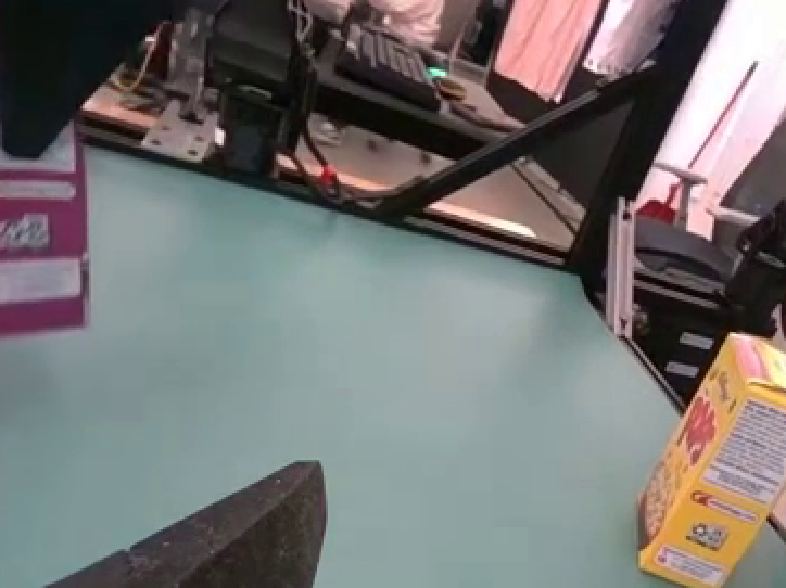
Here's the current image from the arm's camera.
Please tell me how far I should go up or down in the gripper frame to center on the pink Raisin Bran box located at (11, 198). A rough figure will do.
Up by 3 centimetres.
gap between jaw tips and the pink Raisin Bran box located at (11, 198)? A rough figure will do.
About 25 centimetres.
